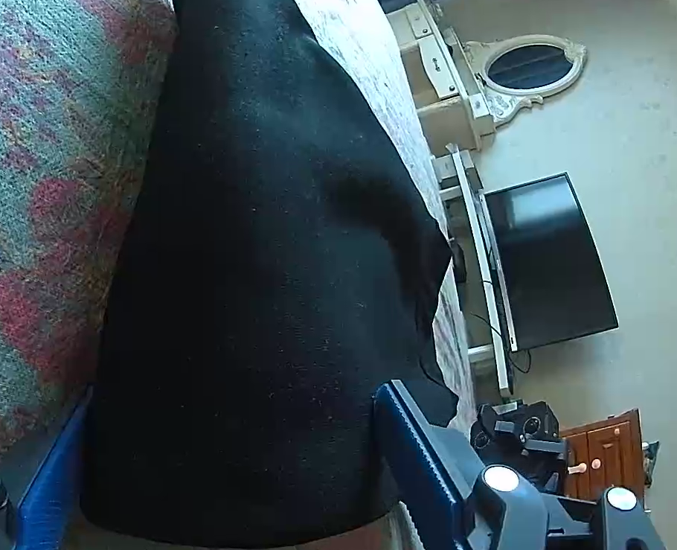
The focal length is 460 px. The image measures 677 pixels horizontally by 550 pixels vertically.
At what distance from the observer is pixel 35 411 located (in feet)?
0.259

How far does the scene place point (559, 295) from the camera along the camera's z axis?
5.957 ft

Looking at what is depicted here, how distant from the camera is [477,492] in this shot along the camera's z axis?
7.8 cm

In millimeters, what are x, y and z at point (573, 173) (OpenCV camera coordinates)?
(1339, -544, 2255)

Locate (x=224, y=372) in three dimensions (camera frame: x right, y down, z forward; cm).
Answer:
(-2.5, 2.2, 9.7)

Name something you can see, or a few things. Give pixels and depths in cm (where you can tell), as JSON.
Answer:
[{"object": "dark screen", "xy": [550, 263], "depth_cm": 190.5}, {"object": "oval mirror", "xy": [532, 66]}, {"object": "black pants", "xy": [260, 248], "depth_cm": 10.7}]

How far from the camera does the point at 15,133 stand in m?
0.086

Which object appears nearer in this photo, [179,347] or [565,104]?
[179,347]

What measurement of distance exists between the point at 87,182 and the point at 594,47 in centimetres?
334.9

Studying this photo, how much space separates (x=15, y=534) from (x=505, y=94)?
119.91 inches

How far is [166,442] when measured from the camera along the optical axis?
0.291 feet

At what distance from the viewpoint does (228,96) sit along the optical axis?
116 mm

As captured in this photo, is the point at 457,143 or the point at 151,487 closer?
the point at 151,487

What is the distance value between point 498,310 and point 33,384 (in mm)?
1917

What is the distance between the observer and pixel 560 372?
190.9 cm

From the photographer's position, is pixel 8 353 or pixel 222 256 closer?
pixel 8 353

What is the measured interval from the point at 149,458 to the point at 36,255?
53mm

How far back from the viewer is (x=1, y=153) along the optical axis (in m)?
0.081
